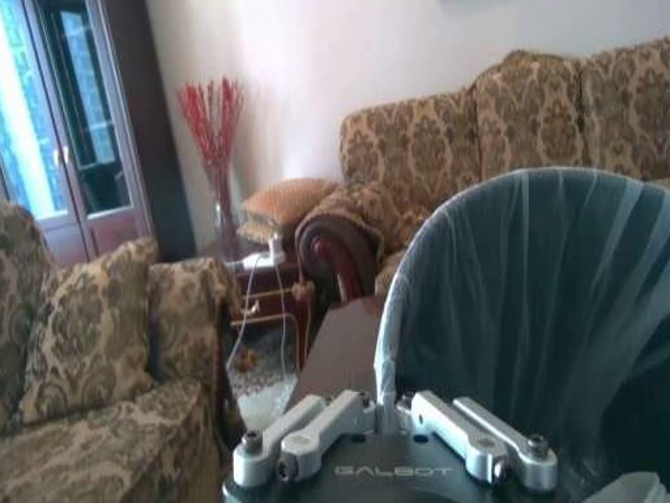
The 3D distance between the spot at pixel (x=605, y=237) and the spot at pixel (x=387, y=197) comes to 69in.
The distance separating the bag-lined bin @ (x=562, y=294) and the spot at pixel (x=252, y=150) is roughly 106in.
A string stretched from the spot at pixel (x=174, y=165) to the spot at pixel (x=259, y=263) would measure 46in.
